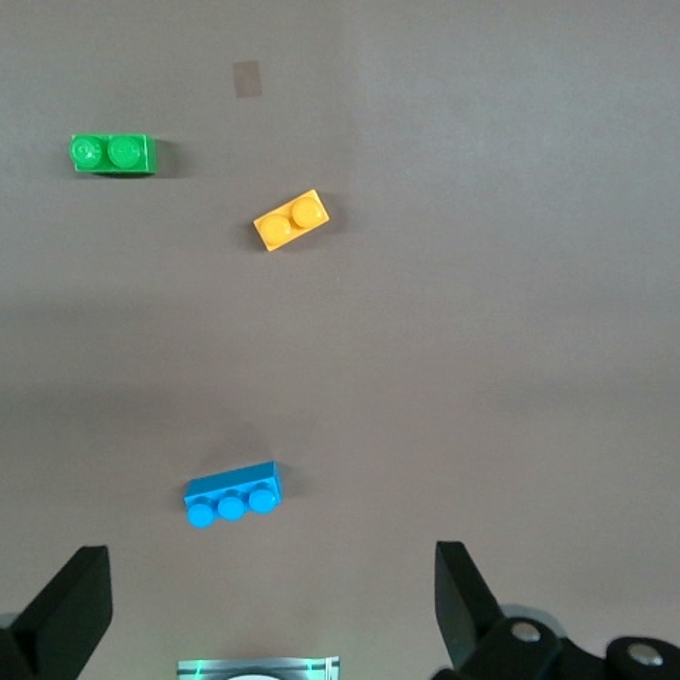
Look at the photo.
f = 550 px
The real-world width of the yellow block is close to three centimetres.
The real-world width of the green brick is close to three centimetres.
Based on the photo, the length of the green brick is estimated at seven centimetres.
